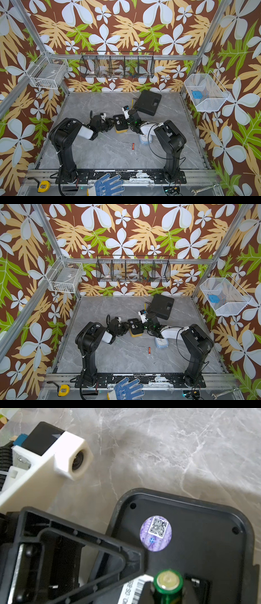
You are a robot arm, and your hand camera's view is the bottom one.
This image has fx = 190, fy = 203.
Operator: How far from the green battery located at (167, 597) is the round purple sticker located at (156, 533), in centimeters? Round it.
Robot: 7 centimeters
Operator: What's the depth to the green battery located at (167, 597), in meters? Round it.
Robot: 0.08 meters
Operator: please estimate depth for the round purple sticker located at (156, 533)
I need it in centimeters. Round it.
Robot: 15 centimeters
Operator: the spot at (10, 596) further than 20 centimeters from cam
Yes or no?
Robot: No
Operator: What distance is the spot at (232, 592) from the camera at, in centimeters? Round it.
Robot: 12 centimeters
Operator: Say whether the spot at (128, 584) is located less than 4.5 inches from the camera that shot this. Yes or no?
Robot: No
